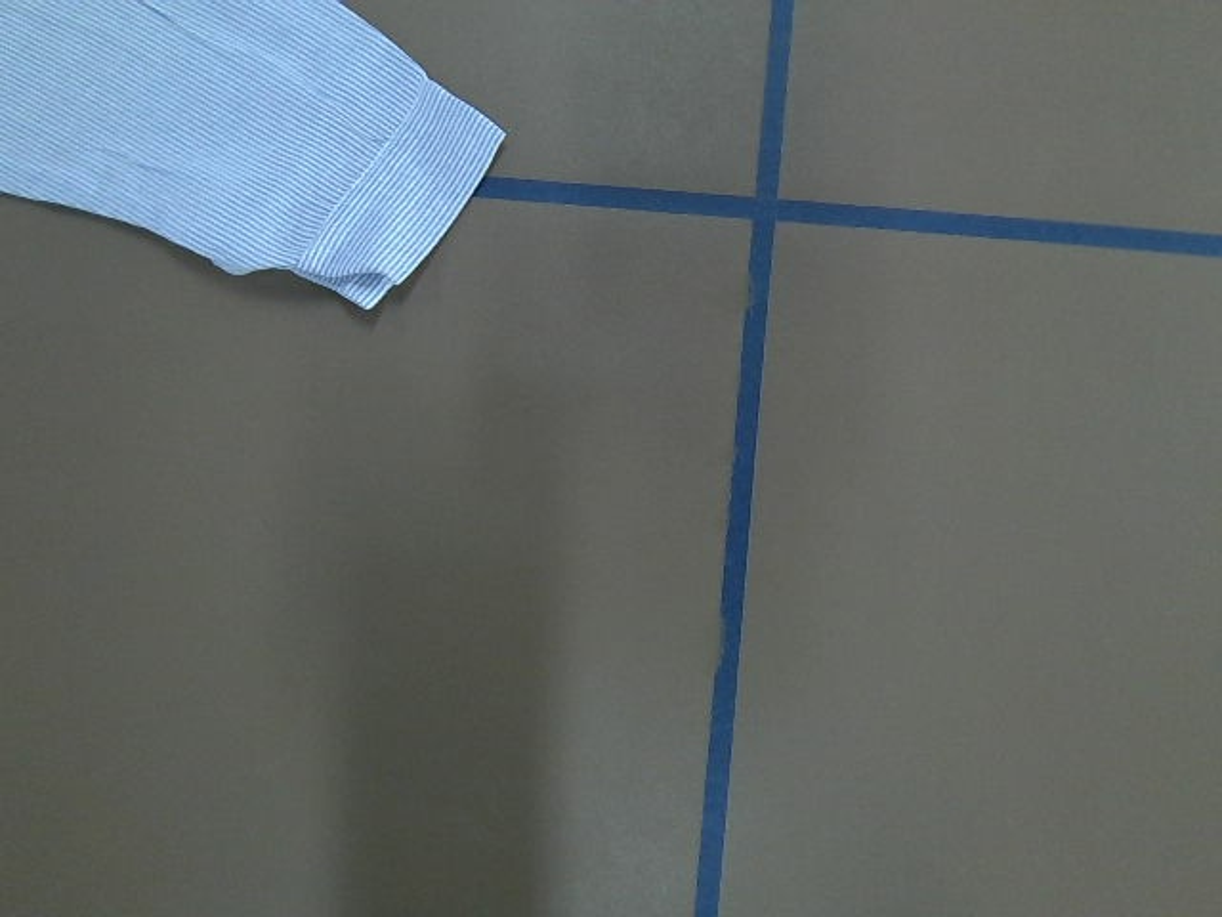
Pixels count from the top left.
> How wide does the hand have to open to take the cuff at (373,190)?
approx. 1.7 inches
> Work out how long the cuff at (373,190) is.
approx. 4.0 inches
